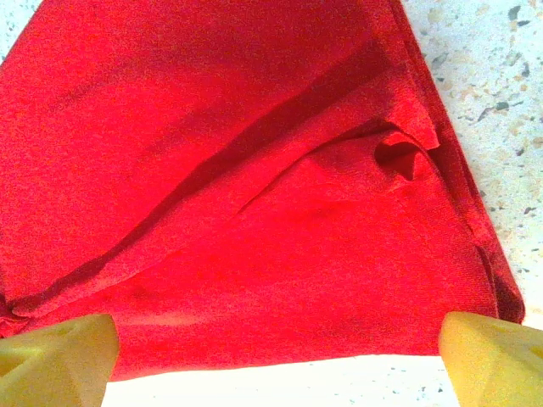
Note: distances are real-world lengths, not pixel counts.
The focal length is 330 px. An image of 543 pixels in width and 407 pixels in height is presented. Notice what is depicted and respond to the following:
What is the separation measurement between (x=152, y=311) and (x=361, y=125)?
6.78 inches

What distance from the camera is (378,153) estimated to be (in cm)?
11.2

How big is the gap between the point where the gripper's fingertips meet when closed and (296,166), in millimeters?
58

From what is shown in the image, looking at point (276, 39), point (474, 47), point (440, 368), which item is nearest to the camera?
point (474, 47)

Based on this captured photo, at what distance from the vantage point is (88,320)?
0.085m

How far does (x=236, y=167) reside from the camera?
0.145m

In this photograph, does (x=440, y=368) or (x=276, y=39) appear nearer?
(x=276, y=39)

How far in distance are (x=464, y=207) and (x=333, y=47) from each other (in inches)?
2.72

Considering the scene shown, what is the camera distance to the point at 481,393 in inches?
3.02

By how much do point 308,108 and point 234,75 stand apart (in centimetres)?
3.3

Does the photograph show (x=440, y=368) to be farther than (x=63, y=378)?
Yes

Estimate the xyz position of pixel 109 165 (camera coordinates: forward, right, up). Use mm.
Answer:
(188, -93, 23)

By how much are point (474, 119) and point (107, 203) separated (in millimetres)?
195

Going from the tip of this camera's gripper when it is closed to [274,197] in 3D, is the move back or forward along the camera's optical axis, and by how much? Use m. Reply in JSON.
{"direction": "forward", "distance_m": 0.043}

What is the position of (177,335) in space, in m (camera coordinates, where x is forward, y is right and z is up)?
(0.217, -0.062, -0.084)

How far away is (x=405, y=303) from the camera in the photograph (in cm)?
13.4

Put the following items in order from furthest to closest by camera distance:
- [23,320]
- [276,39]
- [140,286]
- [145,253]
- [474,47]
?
[23,320] → [140,286] → [145,253] → [276,39] → [474,47]

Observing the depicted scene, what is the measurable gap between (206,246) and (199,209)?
0.080 feet

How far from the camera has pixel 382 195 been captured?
119 millimetres

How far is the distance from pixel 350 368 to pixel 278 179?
10.4cm

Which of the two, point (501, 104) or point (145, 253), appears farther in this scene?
point (145, 253)

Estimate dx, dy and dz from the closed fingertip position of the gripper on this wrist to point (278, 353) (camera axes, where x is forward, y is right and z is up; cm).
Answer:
(8.5, 0.2, -4.4)

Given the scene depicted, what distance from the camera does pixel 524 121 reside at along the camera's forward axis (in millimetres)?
96

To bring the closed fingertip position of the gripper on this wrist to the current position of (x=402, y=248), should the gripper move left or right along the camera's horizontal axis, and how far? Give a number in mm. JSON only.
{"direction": "right", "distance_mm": 48}

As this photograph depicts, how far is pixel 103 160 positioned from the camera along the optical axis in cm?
18.9

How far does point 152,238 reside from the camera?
0.185 meters

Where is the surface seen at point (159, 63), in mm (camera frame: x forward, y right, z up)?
(144, -49, 63)
